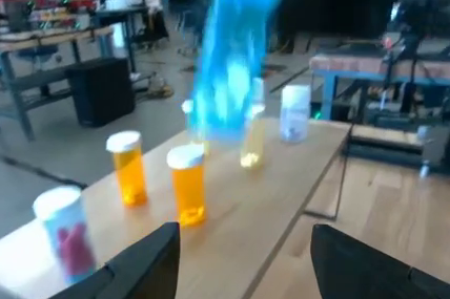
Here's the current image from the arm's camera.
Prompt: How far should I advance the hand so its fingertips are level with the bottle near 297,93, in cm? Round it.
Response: 33 cm

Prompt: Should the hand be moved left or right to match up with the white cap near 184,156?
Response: left

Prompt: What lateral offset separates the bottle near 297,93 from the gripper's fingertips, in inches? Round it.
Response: 3 in to the right

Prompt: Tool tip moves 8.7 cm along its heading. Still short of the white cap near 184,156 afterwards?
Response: yes

